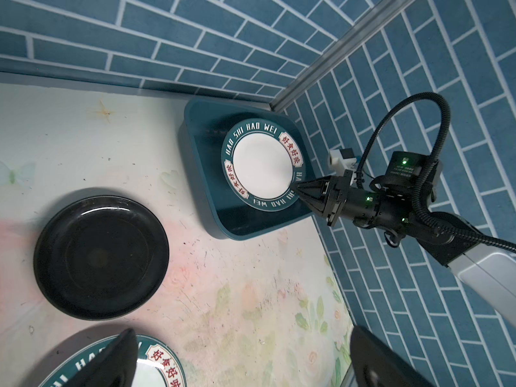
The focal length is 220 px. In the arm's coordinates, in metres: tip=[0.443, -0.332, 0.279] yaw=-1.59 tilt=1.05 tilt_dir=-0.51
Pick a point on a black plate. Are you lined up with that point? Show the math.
Black plate: pixel (101, 252)
Where the gripper would land if lowered straight down: (116, 314)
Gap right in the picture ≈ -0.030 m
Gap up in the picture ≈ 0.070 m
Picture right, in the arm's axes = (cos(yaw), sin(yaw)) = (cos(-1.59), sin(-1.59)) = (-0.019, -1.000)
Picture up, in the arm's axes = (-sin(yaw), cos(yaw)) = (1.000, -0.019)
Move = gap right * picture right + gap up * picture up = -0.030 * (-0.019, -1.000) + 0.070 * (1.000, -0.019) = (0.071, 0.029) m
Goal = tip + move = (0.443, -0.332) + (0.071, 0.029) = (0.514, -0.303) m
Length of the move = sqrt(0.071^2 + 0.029^2) = 0.077 m
Lined up (within 0.02 m)? 0.077 >= 0.02, so no
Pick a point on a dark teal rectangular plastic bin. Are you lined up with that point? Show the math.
Dark teal rectangular plastic bin: pixel (230, 219)
Where the gripper would land if lowered straight down: (116, 314)
Gap right in the picture ≈ 0.177 m
Gap up in the picture ≈ 0.159 m
Picture right, in the arm's axes = (cos(yaw), sin(yaw)) = (cos(-1.59), sin(-1.59)) = (-0.019, -1.000)
Picture up, in the arm's axes = (-sin(yaw), cos(yaw)) = (1.000, -0.019)
Move = gap right * picture right + gap up * picture up = 0.177 * (-0.019, -1.000) + 0.159 * (1.000, -0.019) = (0.156, -0.180) m
Goal = tip + move = (0.443, -0.332) + (0.156, -0.180) = (0.599, -0.512) m
Length of the move = sqrt(0.156^2 + (-0.180)^2) = 0.238 m
Lined up (within 0.02 m)? 0.238 >= 0.02, so no
